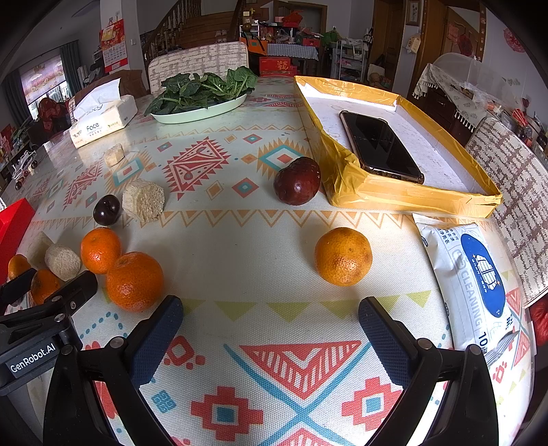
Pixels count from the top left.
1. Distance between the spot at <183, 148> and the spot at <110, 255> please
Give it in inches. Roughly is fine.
approx. 6 inches
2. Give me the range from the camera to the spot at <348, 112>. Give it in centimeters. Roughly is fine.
approx. 26 centimeters
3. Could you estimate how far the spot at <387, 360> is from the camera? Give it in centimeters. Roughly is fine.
approx. 7 centimeters
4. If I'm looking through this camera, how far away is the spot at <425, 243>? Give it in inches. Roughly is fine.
approx. 5 inches
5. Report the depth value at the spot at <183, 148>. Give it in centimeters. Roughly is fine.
approx. 22 centimeters
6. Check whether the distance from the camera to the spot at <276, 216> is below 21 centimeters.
yes
